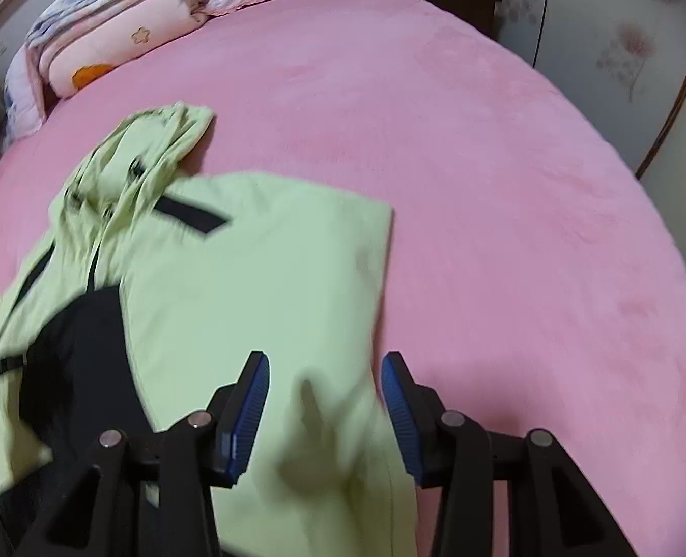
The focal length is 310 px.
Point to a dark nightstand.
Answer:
[455, 4]

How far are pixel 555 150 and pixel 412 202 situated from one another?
212mm

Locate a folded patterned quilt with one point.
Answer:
(119,30)

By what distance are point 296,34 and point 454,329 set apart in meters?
0.658

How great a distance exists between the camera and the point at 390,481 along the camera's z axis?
0.157m

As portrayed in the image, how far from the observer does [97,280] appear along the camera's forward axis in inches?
10.12

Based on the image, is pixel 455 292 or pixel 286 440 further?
pixel 455 292

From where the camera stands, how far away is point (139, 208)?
273 millimetres

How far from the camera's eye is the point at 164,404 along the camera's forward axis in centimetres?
19.9

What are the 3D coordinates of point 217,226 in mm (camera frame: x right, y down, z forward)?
(-113, -47, 263)

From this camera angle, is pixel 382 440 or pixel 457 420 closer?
pixel 457 420

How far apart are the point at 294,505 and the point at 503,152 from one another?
0.366 metres

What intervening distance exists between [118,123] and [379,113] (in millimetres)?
507

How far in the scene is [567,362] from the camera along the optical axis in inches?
7.03

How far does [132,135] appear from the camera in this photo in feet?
1.062

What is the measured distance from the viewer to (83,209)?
11.03 inches

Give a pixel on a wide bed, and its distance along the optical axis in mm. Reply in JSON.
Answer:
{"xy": [501, 181], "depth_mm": 265}

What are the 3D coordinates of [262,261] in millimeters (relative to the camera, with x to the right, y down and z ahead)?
(-64, -14, 241)

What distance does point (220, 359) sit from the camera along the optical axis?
0.211 metres

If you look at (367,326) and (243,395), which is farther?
(367,326)
